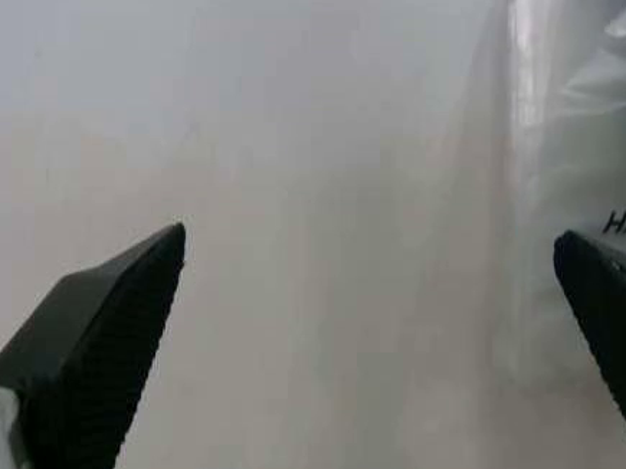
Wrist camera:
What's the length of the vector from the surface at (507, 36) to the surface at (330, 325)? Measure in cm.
about 28.4 cm
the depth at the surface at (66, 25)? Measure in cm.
about 46.2 cm
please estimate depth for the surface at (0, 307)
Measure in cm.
about 56.2 cm
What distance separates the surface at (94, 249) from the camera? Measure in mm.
about 528 mm
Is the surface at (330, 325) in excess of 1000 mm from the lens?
no
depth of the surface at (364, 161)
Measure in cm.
about 46.8 cm
